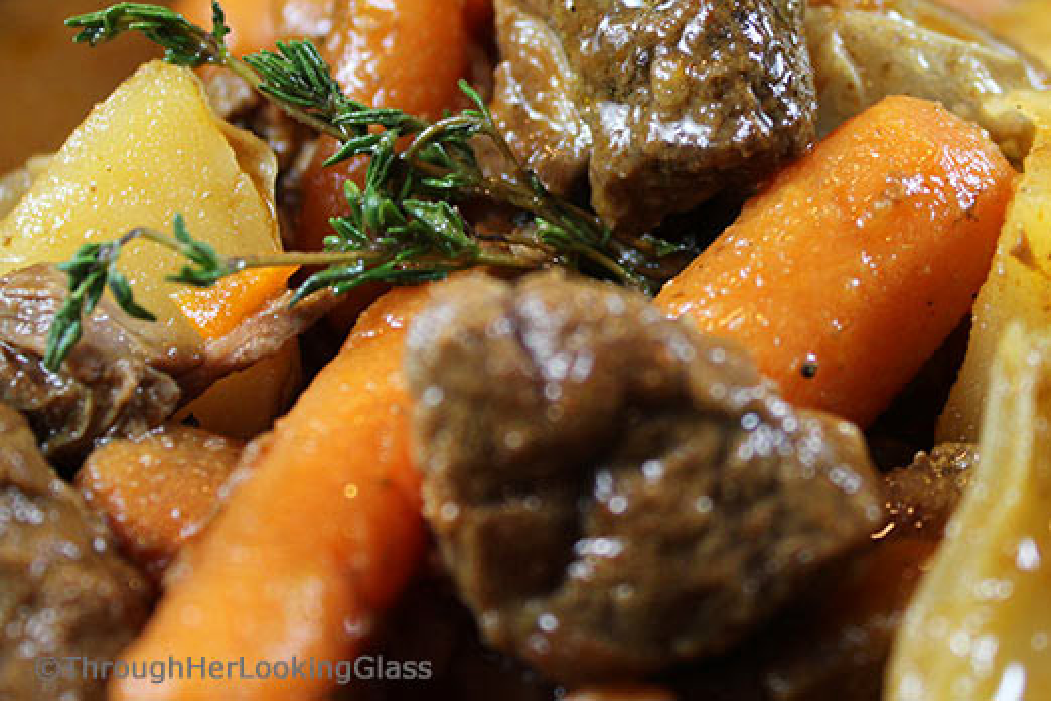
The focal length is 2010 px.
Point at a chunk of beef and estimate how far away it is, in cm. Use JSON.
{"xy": [617, 476], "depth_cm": 14.9}
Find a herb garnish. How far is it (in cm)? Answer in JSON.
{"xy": [377, 208], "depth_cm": 17.4}
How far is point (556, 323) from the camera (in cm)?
14.7
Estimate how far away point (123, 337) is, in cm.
17.6
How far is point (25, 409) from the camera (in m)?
0.173
